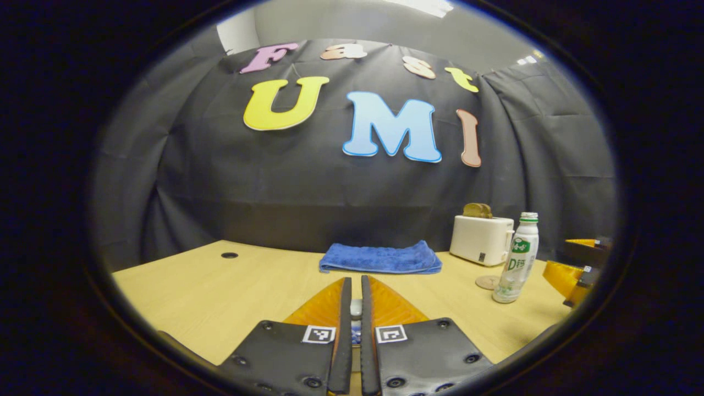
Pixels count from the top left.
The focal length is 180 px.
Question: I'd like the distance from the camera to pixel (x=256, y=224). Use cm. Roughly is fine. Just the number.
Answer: 58

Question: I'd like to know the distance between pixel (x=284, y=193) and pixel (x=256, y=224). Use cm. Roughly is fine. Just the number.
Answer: 18

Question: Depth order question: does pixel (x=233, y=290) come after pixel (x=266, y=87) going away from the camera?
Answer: no

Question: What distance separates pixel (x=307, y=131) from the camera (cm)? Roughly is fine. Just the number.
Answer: 58

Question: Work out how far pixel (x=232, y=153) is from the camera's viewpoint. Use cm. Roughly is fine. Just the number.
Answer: 56

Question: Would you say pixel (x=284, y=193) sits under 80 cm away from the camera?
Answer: yes

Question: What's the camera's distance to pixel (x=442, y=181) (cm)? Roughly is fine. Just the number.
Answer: 60

